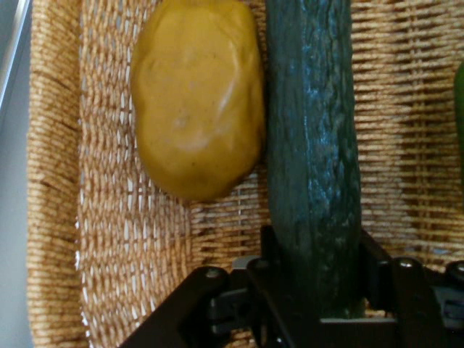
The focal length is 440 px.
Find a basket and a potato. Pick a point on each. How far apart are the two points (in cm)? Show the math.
Basket: at (109, 240), depth ~ 19.9 cm
Potato: at (196, 101), depth ~ 17.0 cm
Difference across the image ~ 7.1 cm
Depth difference = 19.9 - 17.0 = 2.9 cm
Total distance = sqrt(difference across the image**2 + depth difference**2) = sqrt(7.1**2 + 2.9**2) = 7.7 cm
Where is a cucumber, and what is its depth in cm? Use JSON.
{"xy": [311, 144], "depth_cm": 15.3}
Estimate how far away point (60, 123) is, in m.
0.182
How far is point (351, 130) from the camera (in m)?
0.157
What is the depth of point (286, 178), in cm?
15.9
